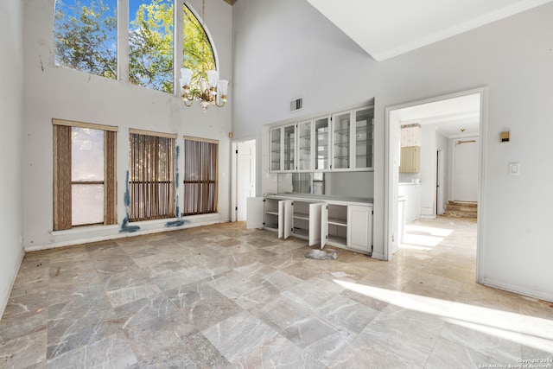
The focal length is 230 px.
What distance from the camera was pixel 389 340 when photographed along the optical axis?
1.77 metres

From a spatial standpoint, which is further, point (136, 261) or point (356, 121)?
point (356, 121)

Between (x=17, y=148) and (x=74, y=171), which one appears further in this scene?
(x=74, y=171)

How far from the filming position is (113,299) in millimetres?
2350

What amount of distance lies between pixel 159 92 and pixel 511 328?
21.0 ft

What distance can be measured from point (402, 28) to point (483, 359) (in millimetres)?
3257

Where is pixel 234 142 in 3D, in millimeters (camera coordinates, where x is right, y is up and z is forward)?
(-1132, 1143, 6344)

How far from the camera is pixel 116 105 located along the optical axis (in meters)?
4.62

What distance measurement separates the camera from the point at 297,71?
15.4 ft

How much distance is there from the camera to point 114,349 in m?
1.65

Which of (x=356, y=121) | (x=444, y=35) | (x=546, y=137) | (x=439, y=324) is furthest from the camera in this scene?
(x=356, y=121)

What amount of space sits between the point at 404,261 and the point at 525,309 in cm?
134

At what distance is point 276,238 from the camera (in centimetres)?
468

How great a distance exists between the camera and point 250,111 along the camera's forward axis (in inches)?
229

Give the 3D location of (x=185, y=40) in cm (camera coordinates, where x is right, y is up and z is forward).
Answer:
(-222, 351, 572)

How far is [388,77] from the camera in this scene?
3395 mm

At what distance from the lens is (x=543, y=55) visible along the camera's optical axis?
2.35 metres

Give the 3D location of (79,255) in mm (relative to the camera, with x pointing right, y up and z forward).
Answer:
(-3067, -1106, 3666)

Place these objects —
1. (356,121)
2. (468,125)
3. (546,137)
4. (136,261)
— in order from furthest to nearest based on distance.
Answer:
(468,125) > (356,121) > (136,261) > (546,137)

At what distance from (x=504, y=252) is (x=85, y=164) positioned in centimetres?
642

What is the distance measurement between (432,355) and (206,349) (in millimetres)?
1567

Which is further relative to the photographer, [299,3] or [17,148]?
[299,3]

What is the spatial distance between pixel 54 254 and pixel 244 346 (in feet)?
12.6
